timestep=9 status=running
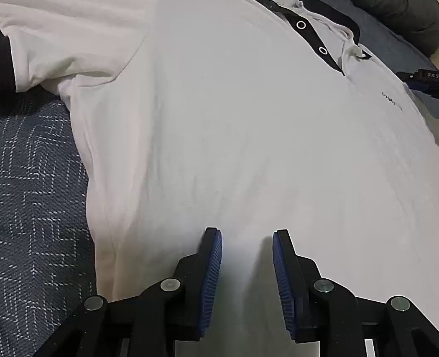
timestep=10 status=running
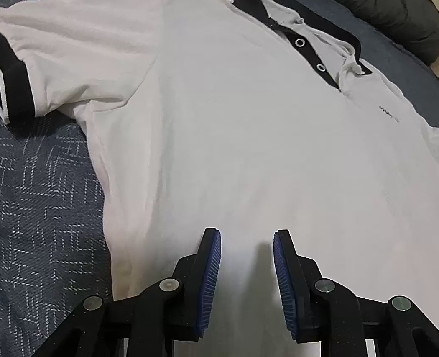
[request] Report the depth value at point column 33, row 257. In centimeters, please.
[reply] 9.5
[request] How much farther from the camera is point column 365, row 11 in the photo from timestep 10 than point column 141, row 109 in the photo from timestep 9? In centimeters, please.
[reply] 50.5
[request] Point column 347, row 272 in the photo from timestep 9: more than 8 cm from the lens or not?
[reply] yes
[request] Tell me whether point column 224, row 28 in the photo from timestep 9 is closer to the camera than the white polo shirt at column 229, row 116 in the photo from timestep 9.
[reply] no
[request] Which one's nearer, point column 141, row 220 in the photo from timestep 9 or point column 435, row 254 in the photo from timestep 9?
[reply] point column 141, row 220 in the photo from timestep 9
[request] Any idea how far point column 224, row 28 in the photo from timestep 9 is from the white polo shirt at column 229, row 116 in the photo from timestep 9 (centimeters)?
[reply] 9.5
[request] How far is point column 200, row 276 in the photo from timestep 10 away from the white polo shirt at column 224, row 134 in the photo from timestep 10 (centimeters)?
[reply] 9.9
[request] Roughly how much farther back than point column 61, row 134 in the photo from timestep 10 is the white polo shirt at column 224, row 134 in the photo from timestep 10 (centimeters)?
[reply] 3.7
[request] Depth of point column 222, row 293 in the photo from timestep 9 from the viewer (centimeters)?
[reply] 10.8
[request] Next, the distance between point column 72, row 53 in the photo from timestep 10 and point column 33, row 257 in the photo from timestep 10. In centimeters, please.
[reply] 12.0
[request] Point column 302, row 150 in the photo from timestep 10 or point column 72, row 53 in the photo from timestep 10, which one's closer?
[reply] point column 72, row 53 in the photo from timestep 10
